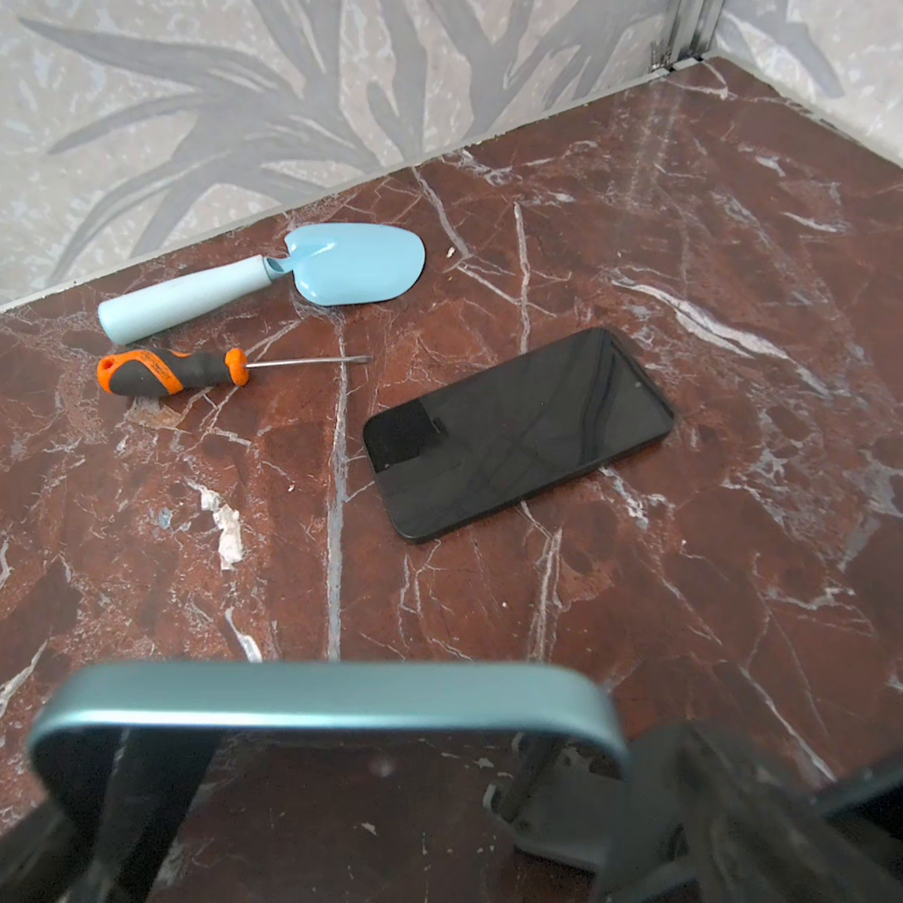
A vertical line sweeps across the photo from right to left. Which does it reach last, the black phone or the blue trowel?
The blue trowel
Should a gripper that must stay clear of the blue trowel avoid moving left from the black phone, as seen by the camera?
Yes
Suppose the image is a map with north at the bottom. Is the black phone north of the blue trowel?
Yes
If the picture were flipped upside down, would the black phone be above the blue trowel?
Yes
